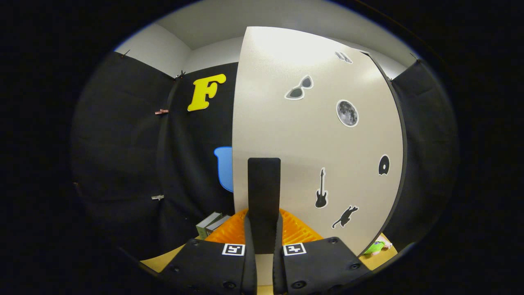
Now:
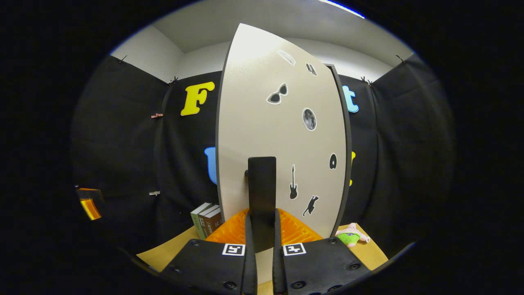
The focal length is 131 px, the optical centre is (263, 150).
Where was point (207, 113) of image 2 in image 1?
[217, 109]
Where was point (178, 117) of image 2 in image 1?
[185, 113]
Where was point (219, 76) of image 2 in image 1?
[232, 67]
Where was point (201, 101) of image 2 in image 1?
[211, 95]
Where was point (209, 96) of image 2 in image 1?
[220, 89]
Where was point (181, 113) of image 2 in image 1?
[188, 108]
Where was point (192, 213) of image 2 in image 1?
[199, 226]
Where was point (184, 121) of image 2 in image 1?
[191, 117]
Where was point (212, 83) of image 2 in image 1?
[223, 75]
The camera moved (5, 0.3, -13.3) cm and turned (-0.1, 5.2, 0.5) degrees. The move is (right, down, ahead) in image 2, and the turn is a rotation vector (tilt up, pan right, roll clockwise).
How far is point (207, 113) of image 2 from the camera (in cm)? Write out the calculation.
Same point in image 1: (217, 109)
Lens distortion: too large to triangulate
Estimated depth ≈ 85.6 cm
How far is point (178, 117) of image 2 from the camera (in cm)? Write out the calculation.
Same point in image 1: (185, 113)
Lens distortion: too large to triangulate
Estimated depth ≈ 86.7 cm
